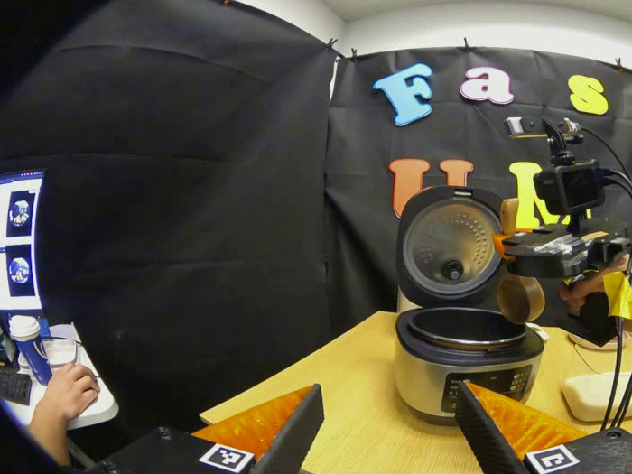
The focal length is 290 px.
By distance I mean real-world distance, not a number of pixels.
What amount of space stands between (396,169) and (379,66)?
619 millimetres

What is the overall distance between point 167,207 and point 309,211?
0.535 m

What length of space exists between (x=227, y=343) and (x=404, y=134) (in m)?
1.079

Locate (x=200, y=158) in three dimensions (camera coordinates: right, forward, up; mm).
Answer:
(-364, 803, 269)

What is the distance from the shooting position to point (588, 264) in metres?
0.173

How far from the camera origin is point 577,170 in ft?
0.628

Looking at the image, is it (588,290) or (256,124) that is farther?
(256,124)

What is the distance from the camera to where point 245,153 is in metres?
0.908

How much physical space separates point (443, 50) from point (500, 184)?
79.6 centimetres

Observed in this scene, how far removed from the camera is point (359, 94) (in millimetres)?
1147

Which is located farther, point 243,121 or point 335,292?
point 335,292

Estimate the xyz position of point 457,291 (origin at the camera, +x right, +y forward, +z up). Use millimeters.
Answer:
(267, 492, -117)

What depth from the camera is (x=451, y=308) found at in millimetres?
479

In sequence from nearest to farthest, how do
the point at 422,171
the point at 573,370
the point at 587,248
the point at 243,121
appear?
the point at 587,248 → the point at 573,370 → the point at 243,121 → the point at 422,171

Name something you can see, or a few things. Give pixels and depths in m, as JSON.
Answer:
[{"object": "cooker", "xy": [462, 360], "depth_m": 0.287}, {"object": "table", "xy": [367, 441], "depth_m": 0.288}]

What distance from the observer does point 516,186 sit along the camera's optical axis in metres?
0.838

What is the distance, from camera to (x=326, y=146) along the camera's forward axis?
1.176 meters

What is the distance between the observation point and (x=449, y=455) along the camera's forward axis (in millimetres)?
231
